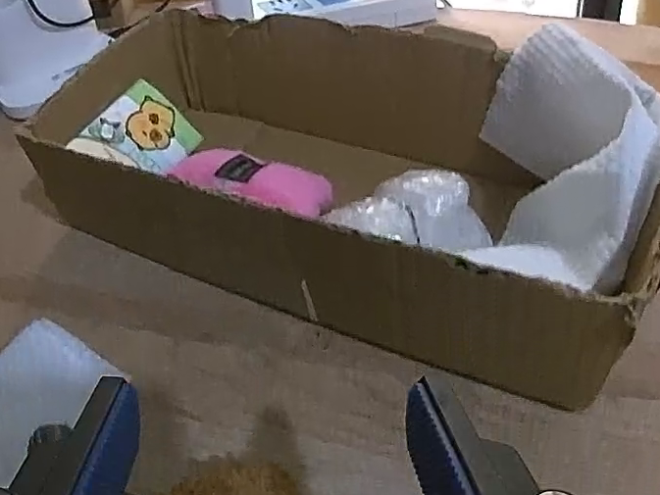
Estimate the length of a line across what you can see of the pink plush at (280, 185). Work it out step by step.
True size ~ 7.0 cm
Edges: (184, 158), (332, 201)
Size in the image = sqrt((332 - 184)**2 + (201 - 158)**2) = 154 px
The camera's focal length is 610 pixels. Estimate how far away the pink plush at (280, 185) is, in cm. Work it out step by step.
Distance from the camera = focal length * true size / size in the image = 610 * 7.0 / 154 = 27.7 cm
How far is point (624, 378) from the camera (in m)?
0.196
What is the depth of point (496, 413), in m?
0.197
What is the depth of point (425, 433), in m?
0.106
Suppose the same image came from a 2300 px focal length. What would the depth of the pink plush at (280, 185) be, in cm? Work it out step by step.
Distance from the camera = focal length * true size / size in the image = 2300 * 7.0 / 154 = 104.5 cm
